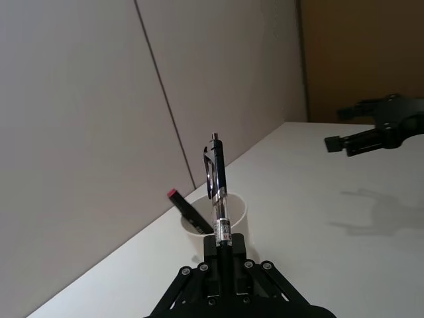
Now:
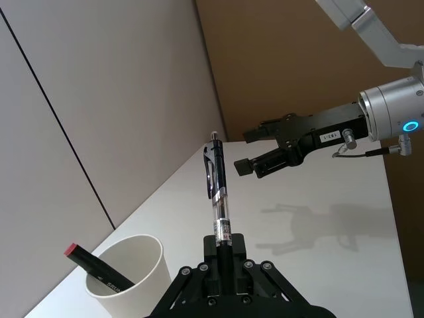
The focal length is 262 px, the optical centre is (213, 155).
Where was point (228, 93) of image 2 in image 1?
[317, 70]
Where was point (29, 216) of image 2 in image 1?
[134, 165]
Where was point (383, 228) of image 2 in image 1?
out of view
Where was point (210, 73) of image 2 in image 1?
[300, 48]
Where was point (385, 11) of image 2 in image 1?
out of view
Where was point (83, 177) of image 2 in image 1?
[175, 139]
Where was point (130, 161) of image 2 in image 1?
[215, 129]
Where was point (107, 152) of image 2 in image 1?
[197, 119]
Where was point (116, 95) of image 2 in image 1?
[209, 66]
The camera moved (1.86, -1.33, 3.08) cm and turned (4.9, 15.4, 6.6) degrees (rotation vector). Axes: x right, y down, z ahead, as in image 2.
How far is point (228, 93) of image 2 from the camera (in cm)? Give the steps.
Match in image 1: (317, 70)
Lens distortion: small
Without the rotation = (317, 70) rotated by (-4.9, -15.4, -6.6) degrees = (232, 92)
Shift in x = 232 − 228 = 4 px, too small to triangulate
Estimated depth ≈ 88.4 cm
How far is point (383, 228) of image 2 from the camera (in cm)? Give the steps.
Match in image 1: out of view, so can't triangulate
Estimated depth ≈ 39.7 cm
